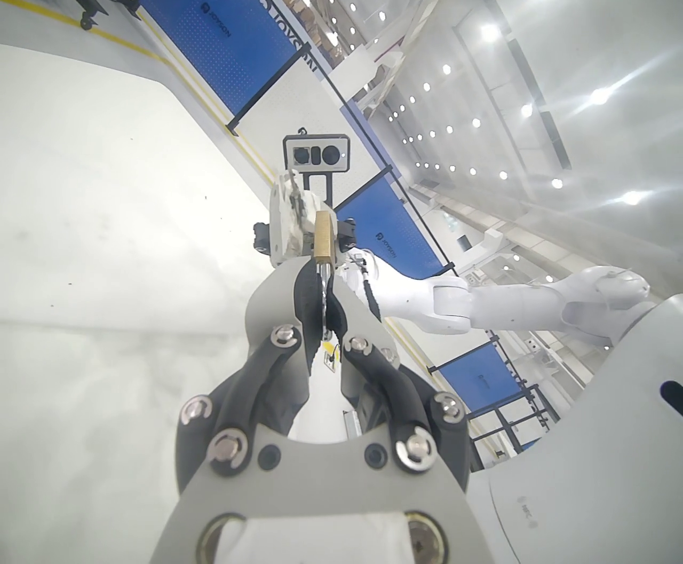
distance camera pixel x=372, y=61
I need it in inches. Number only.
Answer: 179.9
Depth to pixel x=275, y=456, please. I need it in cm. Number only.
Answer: 6.3
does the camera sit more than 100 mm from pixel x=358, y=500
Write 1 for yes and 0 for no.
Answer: 0
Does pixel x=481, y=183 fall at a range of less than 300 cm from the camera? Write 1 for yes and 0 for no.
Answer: 0
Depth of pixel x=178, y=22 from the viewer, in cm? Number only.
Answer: 235.0
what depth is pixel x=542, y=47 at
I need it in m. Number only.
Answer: 3.058
